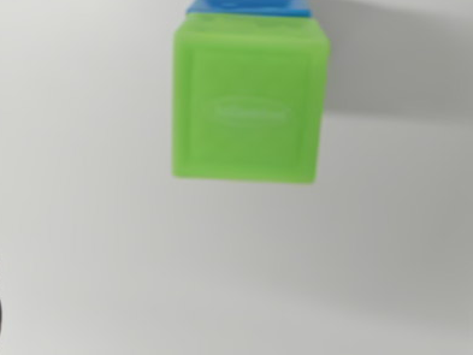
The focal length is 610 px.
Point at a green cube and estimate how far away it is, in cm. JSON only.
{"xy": [249, 54], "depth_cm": 21.1}
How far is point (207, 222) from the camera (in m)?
0.348
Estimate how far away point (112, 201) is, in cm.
34.5
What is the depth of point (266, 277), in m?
0.357
